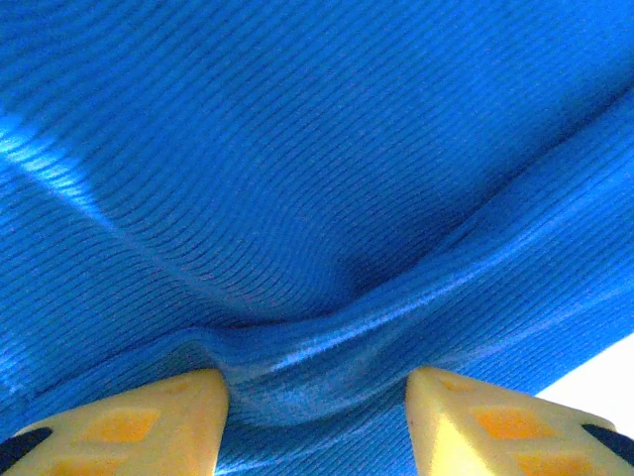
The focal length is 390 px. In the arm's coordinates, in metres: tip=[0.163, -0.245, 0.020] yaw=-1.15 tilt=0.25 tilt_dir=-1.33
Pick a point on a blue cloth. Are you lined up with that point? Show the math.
Blue cloth: pixel (315, 198)
Where the gripper would land: (314, 386)
Error right in the picture ≈ 0.002 m
Error up in the picture ≈ 0.045 m
Picture right, in the arm's axes = (cos(yaw), sin(yaw)) = (cos(-1.15), sin(-1.15)) = (0.408, -0.913)
Picture up, in the arm's axes = (-sin(yaw), cos(yaw)) = (0.913, 0.408)
Move = error right * picture right + error up * picture up = 0.002 * (0.408, -0.913) + 0.045 * (0.913, 0.408) = (0.042, 0.017) m
Goal = tip + move = (0.163, -0.245) + (0.042, 0.017) = (0.205, -0.228) m
Length of the move = sqrt(0.042^2 + 0.017^2) = 0.045 m
Lined up (within 0.02 m)? 0.045 >= 0.02, so no
